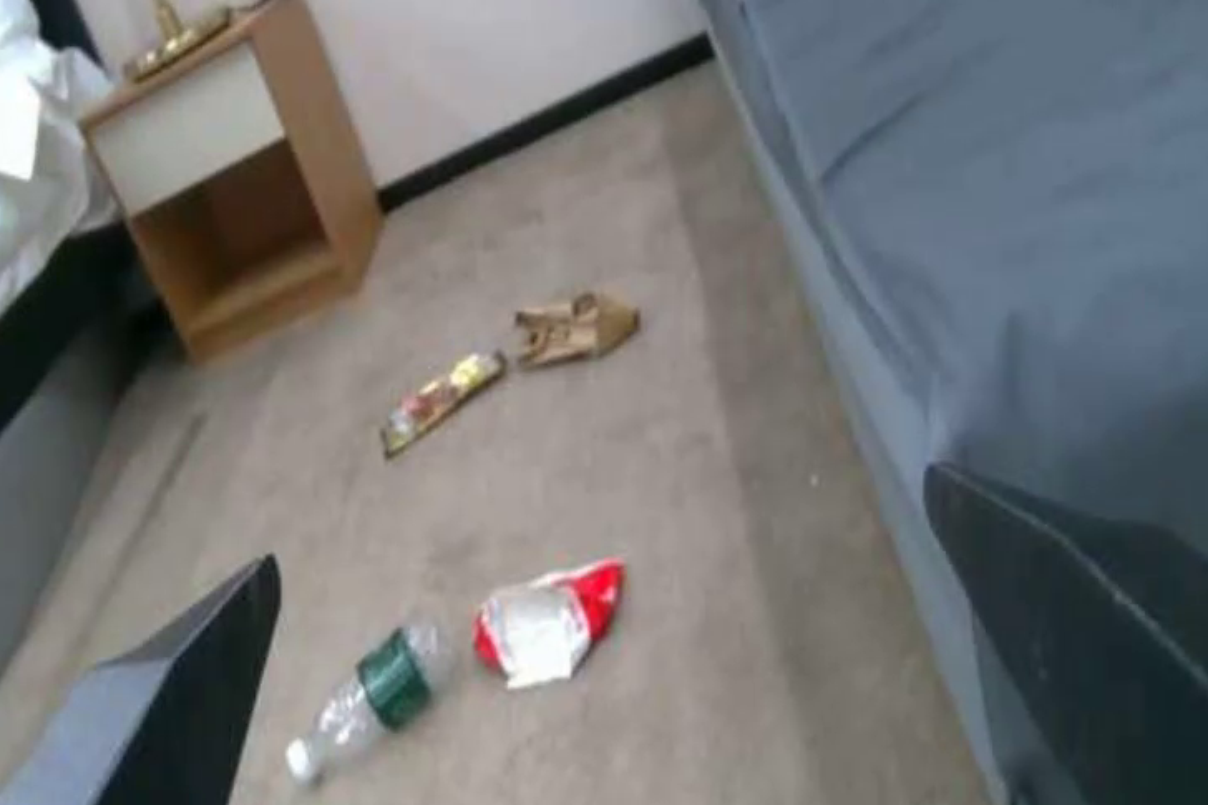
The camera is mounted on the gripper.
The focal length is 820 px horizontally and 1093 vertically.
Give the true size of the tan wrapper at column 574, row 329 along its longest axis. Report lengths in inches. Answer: about 6.8 in
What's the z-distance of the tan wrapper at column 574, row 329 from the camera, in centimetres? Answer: about 114.7 cm
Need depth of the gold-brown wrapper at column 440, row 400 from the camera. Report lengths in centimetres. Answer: about 120.3 cm
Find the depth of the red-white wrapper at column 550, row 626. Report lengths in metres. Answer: about 0.797 m
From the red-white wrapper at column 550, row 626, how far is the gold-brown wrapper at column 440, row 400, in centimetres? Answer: about 46.6 cm
